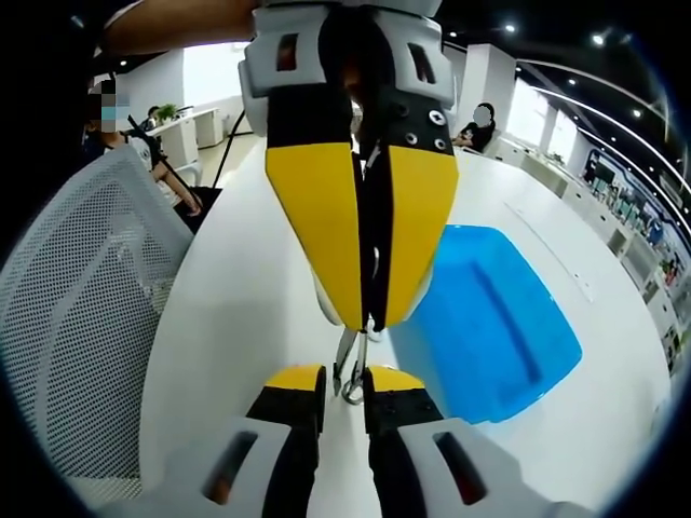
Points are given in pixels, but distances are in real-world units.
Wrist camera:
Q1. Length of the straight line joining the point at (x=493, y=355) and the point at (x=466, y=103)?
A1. about 4630 mm

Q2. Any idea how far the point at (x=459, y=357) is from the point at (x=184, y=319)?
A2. about 234 mm

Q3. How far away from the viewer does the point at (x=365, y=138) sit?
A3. about 70 mm

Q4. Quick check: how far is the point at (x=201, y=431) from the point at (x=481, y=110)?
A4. about 2832 mm

